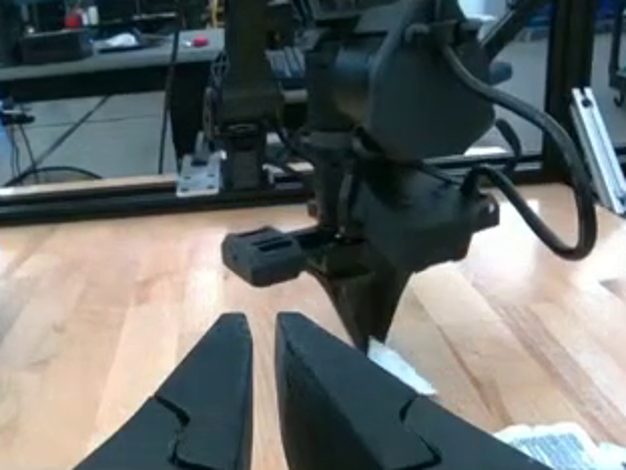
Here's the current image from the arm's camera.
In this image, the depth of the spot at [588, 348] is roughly 46.0 cm.
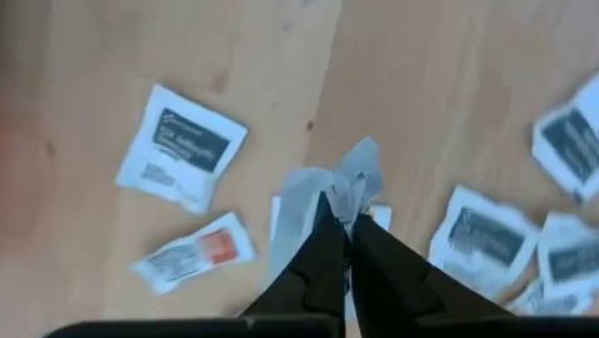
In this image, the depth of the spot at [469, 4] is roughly 18.9 cm.
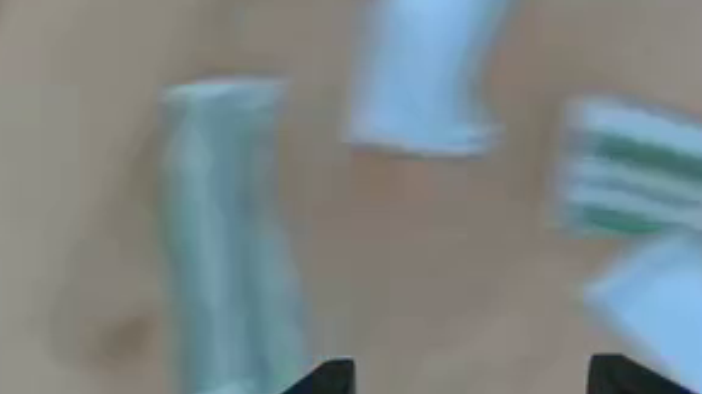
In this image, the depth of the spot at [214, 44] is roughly 19.9 cm.
